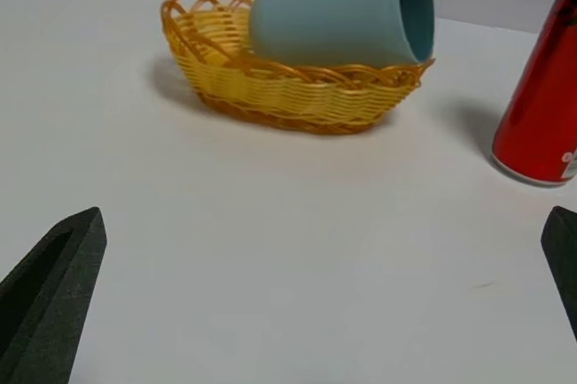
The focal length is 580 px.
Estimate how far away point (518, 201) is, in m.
0.353
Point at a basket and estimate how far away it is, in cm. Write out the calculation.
Position in the image: (336, 99)
Edges: (162, 22), (389, 110)
Size in pixels = sqrt((389 - 162)^2 + (110 - 22)^2) = 243 px
Physical size: about 15.3 cm
Distance = focal length * physical size / size in pixels = 580 * 15.3 / 243 = 36.5 cm
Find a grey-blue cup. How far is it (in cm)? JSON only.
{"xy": [344, 13], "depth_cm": 33.5}
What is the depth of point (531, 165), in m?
0.361
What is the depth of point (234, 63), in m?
0.356
